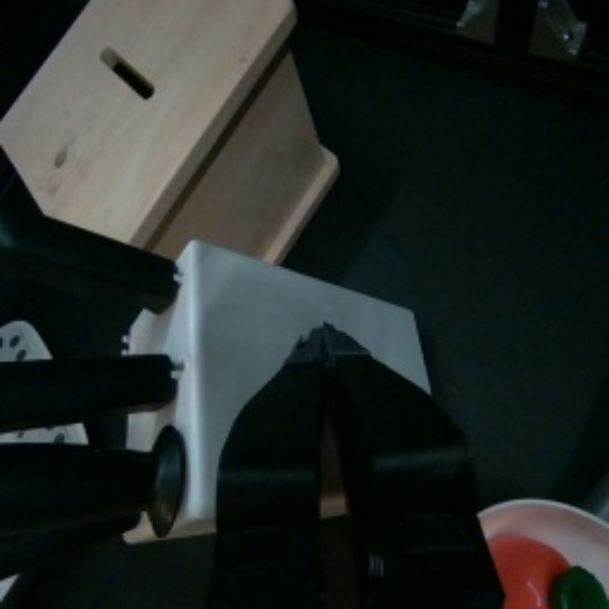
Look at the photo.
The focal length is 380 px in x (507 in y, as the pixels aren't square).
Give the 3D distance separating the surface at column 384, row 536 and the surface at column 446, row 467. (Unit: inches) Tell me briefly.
They're about 0.6 in apart.
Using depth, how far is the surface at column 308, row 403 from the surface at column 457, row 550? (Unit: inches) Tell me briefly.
I get 1.6 in.
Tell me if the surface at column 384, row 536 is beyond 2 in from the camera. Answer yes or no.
Yes.
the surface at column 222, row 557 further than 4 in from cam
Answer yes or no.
No.
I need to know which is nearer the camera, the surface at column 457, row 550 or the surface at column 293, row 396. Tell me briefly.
the surface at column 457, row 550
